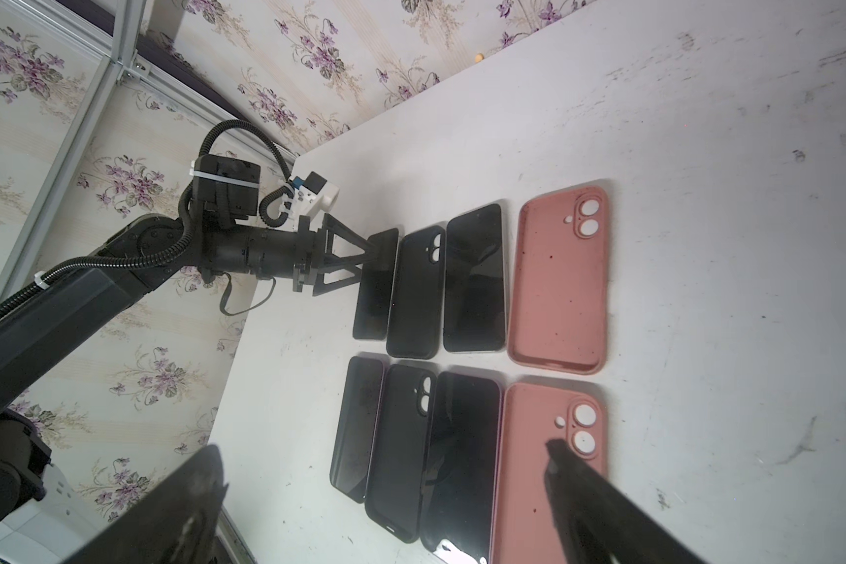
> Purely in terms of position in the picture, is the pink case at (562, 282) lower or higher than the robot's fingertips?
higher
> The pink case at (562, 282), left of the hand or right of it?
right
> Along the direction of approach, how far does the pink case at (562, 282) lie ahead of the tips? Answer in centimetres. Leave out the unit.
19.5
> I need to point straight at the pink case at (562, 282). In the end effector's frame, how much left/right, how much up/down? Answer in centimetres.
right by 16.0, down by 4.8
